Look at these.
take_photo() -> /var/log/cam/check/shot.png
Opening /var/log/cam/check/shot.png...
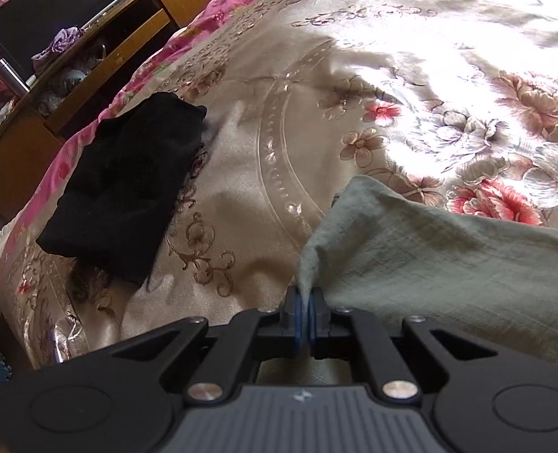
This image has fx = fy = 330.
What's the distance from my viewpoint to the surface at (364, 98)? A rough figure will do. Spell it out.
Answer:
Thirty-one centimetres.
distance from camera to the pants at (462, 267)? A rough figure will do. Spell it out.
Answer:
Fifteen centimetres.
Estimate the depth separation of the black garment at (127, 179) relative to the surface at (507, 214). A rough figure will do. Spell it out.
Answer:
Seventeen centimetres.
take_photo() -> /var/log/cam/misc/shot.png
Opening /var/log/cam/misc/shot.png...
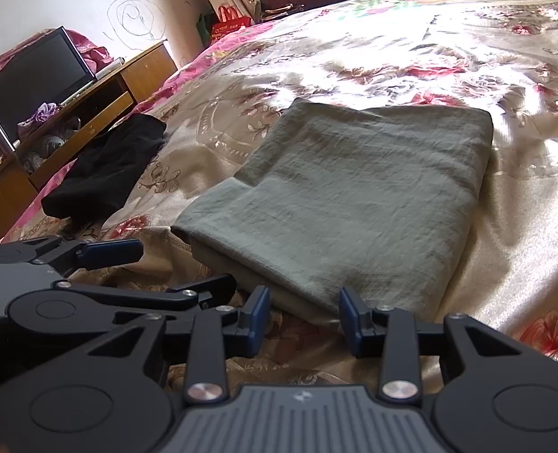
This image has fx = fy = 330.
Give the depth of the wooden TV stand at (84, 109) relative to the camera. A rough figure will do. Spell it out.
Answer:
One hundred thirty-one centimetres.
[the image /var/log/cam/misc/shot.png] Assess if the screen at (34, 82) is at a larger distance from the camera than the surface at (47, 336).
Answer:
Yes.
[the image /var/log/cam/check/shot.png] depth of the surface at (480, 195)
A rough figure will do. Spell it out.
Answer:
Twenty-one centimetres.
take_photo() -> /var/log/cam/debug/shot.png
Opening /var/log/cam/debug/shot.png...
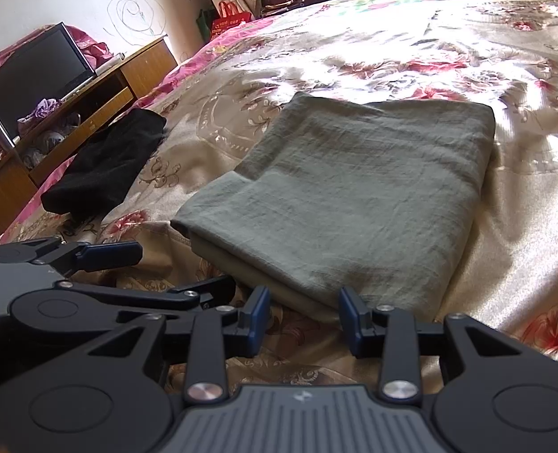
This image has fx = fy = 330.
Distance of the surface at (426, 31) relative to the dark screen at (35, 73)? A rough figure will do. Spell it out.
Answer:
One hundred seventy-five centimetres.
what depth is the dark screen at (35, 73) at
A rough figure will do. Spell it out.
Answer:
One hundred twenty-three centimetres.
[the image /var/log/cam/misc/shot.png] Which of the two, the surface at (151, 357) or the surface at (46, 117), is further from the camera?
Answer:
The surface at (46, 117).
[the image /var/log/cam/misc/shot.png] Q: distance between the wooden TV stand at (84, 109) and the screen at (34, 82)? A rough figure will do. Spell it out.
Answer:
Thirty-eight centimetres.
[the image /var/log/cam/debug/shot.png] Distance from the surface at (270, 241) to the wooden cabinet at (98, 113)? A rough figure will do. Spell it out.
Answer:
One hundred forty-one centimetres.
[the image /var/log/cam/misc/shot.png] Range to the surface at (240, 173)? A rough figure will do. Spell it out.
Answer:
Twenty-nine centimetres.
